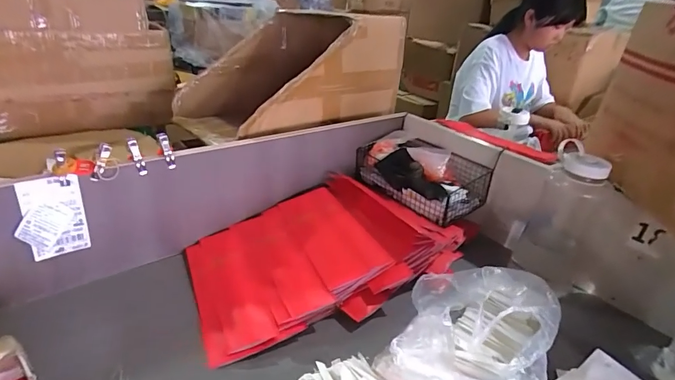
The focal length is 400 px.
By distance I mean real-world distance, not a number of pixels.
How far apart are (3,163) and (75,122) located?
22.6 centimetres

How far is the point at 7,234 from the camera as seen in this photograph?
0.555m

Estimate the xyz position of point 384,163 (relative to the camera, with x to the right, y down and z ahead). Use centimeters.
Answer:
(10.8, -6.0, 92.0)

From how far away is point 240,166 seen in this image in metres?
0.768

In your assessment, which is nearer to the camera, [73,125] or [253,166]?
[253,166]

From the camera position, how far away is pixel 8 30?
994mm

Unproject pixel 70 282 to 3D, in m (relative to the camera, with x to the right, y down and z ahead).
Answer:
(-0.435, 0.151, 0.629)

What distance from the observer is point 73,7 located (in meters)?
1.033

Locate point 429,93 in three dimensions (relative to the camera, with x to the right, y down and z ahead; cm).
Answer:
(54.9, -57.5, 239.5)

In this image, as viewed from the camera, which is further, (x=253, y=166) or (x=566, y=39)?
(x=566, y=39)

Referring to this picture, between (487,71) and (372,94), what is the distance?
0.733m

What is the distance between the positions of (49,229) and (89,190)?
0.250 feet

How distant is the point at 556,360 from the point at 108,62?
1.285 metres

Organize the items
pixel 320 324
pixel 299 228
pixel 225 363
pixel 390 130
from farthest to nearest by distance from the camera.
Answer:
pixel 390 130 → pixel 299 228 → pixel 320 324 → pixel 225 363

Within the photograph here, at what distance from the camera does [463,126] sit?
0.975 meters

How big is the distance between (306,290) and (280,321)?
0.216 ft

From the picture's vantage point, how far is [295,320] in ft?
1.940

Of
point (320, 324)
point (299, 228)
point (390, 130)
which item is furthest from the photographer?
point (390, 130)

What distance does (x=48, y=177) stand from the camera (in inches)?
21.92

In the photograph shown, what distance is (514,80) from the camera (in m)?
1.533

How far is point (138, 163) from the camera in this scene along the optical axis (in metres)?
0.634

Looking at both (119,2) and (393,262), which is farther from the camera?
(119,2)

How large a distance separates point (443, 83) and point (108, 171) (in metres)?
1.987
